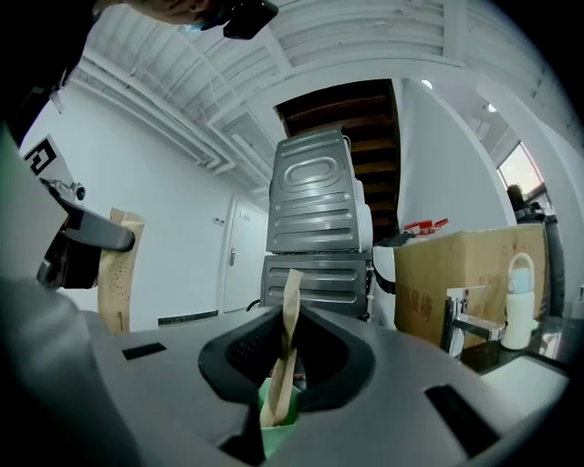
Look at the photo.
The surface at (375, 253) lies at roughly 122 centimetres from the camera.
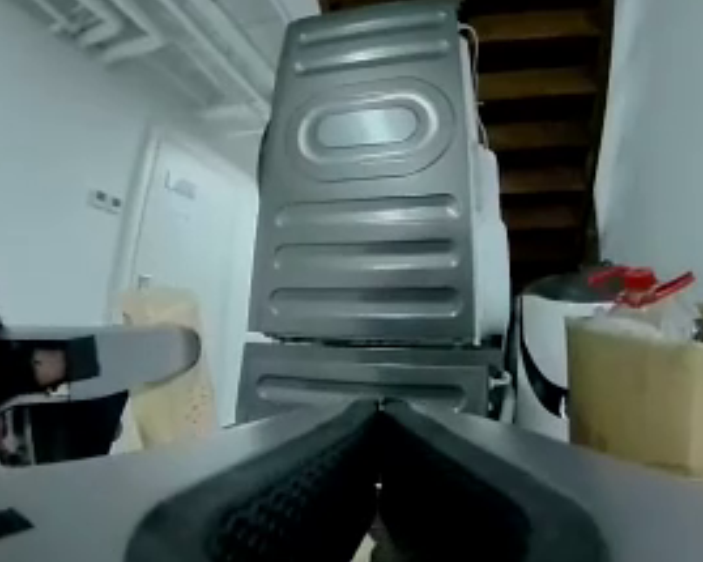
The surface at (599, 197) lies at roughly 206 centimetres from the camera.
